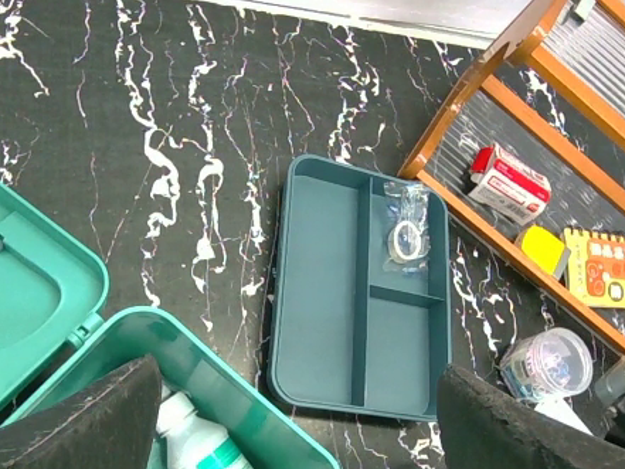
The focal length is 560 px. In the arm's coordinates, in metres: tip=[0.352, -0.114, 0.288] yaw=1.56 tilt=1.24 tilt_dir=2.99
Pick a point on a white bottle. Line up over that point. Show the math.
White bottle: at (206, 459)
Going straight down, the gripper lands at: (153, 453)
Offset right in the image ≈ 0.027 m
Offset up in the image ≈ -0.006 m
Image right, in the arm's axes = (cos(yaw), sin(yaw)) = (cos(1.56), sin(1.56)) = (0.011, 1.000)
Image up, in the arm's axes = (-sin(yaw), cos(yaw)) = (-1.000, 0.011)
Move = offset right × image right + offset up × image up = 0.027 × (0.011, 1.000) + (-0.006) × (-1.000, 0.011) = (0.006, 0.027) m
New position = tip + move = (0.352, -0.114) + (0.006, 0.027) = (0.358, -0.087) m
Distance to move = √(0.006² + 0.027²) = 0.028 m
Lined up to begin with (within 0.02 m)? 0.028 ≥ 0.02, so no
